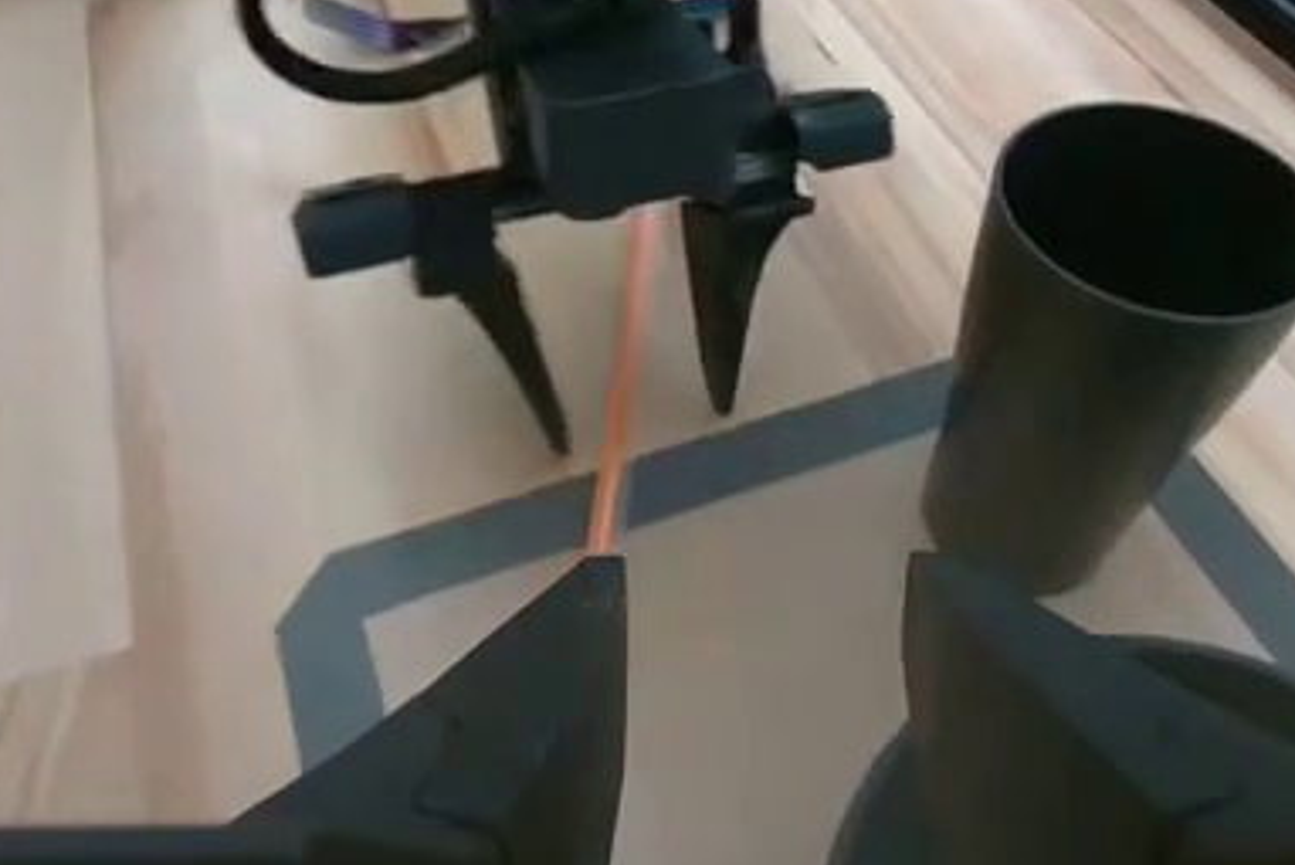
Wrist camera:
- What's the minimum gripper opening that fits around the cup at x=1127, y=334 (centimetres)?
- Roughly 7cm
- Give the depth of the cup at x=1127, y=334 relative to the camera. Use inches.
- Roughly 9in
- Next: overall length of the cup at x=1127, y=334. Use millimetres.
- Roughly 140mm
